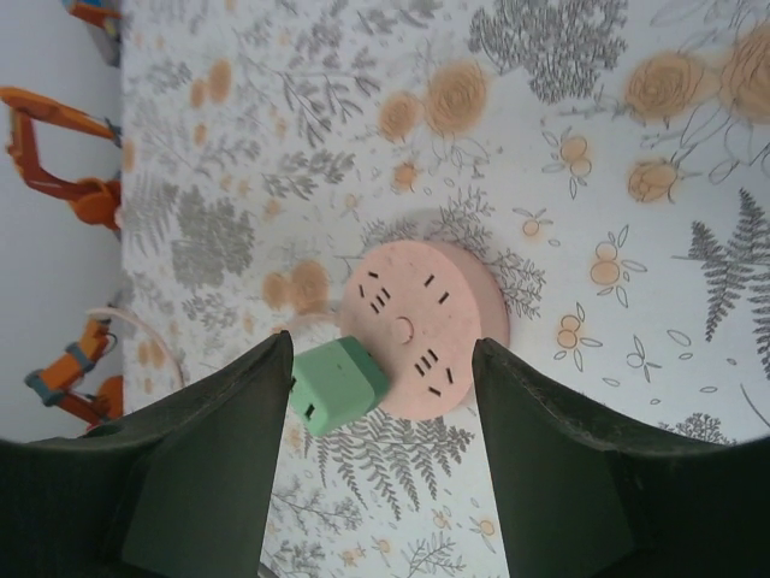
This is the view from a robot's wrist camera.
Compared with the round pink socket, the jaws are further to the left in the image.
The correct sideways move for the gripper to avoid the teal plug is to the right.
